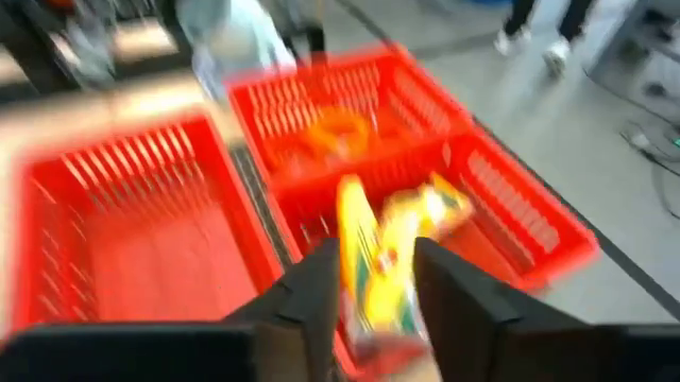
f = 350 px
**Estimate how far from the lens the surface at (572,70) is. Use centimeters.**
It's about 228.6 cm away.

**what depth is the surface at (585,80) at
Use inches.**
It's about 87.3 in away.

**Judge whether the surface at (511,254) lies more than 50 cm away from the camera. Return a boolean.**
false

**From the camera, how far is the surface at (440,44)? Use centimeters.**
Around 245.4 cm.

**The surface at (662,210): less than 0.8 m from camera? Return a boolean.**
false

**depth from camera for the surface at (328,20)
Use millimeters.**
2643 mm from the camera.

